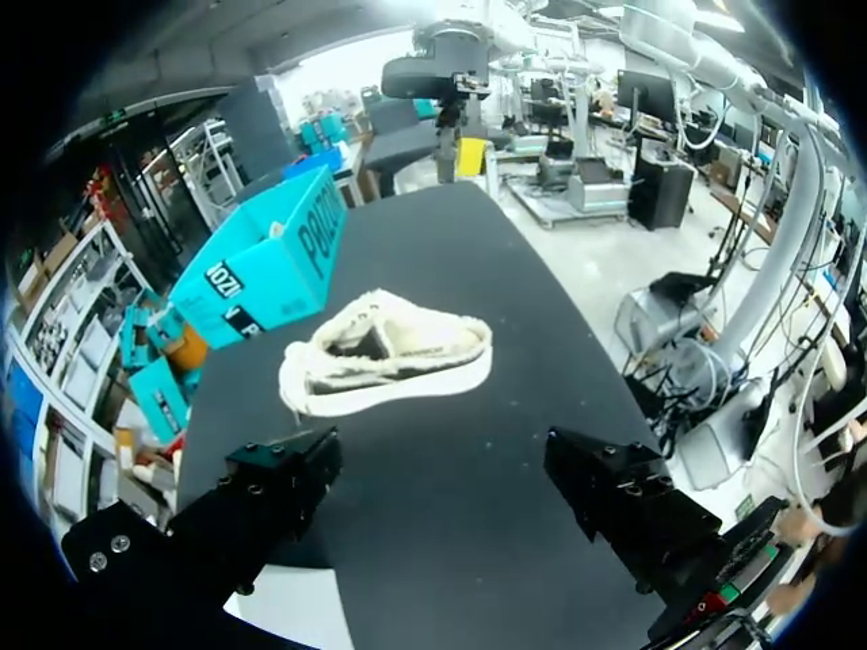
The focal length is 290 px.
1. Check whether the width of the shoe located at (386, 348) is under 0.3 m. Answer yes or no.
Yes
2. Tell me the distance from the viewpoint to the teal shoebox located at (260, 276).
Looks like 36.9 cm.
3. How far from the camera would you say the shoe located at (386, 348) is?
It's about 28.8 cm away.
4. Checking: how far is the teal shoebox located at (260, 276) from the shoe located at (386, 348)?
That's roughly 25.5 cm.
